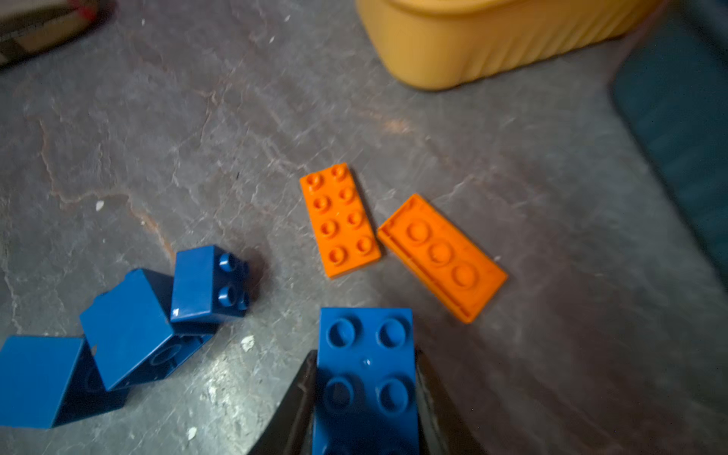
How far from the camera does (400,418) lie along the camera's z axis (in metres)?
0.06

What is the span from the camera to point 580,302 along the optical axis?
13.8 centimetres

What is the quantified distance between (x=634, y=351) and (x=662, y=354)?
1.3cm

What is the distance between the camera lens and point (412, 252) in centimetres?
14.5

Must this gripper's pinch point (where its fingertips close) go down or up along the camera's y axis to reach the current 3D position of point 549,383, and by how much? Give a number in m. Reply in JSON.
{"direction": "down", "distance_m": 0.024}

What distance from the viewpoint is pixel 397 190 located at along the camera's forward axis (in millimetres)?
169

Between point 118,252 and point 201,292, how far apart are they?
0.09 metres

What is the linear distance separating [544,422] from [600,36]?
248 mm

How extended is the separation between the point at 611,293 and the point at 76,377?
264mm

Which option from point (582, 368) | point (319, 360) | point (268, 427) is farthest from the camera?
point (582, 368)

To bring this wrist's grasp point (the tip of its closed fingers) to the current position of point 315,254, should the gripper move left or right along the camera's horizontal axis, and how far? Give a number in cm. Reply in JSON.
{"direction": "left", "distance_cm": 2.6}

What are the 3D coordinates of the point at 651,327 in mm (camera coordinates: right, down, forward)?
(151, 52, 132)

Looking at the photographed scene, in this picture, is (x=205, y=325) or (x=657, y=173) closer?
(x=205, y=325)

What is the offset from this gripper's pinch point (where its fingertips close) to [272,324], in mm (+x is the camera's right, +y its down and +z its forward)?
(-47, 4, 48)

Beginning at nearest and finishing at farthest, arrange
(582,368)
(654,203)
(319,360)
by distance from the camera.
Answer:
1. (319,360)
2. (582,368)
3. (654,203)

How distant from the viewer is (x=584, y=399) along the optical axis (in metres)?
0.12

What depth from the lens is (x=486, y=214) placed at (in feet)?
0.52

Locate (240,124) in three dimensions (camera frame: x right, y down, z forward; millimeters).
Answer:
(-91, -69, 196)

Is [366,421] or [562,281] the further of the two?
[562,281]

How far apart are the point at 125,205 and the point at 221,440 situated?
153mm

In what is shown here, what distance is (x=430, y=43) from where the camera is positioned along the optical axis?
15.5 cm

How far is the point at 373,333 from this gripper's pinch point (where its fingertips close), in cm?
2.1

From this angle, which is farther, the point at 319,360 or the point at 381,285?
the point at 381,285

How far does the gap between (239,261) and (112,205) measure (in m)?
0.11

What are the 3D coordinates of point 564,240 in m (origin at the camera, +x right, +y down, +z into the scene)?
(0.121, 0.011, 0.151)

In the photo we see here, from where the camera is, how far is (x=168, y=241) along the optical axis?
0.537ft

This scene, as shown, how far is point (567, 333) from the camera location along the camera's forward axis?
5.24 inches
